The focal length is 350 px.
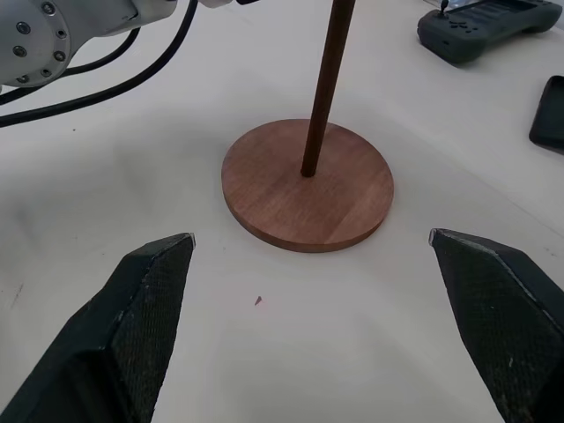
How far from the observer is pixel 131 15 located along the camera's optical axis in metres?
0.190

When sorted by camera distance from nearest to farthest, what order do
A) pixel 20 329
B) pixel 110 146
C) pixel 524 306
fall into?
pixel 524 306, pixel 20 329, pixel 110 146

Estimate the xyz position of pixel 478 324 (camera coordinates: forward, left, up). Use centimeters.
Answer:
(7.8, -4.6, -2.6)

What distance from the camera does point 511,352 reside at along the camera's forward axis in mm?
67

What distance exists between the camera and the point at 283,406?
0.162 meters

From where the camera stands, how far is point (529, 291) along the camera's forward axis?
0.211 ft

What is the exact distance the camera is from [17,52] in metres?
0.179

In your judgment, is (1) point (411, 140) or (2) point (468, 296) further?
(1) point (411, 140)

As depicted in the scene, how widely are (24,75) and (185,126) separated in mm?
130

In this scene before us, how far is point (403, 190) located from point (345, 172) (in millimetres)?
49

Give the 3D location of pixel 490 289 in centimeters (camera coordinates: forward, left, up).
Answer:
(7.4, -4.6, -1.7)

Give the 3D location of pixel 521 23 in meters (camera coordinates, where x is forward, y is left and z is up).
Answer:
(0.430, -0.304, 0.235)

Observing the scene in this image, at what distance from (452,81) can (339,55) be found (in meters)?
0.259

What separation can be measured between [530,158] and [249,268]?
27.6cm

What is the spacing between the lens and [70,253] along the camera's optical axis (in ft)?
0.729

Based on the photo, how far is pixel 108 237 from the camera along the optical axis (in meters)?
0.232

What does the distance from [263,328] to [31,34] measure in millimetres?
197

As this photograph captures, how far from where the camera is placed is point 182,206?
252mm

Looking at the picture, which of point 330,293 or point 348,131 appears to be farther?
point 348,131

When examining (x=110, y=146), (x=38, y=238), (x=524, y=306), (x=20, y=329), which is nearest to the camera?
(x=524, y=306)

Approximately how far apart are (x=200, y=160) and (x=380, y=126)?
0.555ft

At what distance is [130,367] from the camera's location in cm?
6.2

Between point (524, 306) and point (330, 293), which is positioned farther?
point (330, 293)
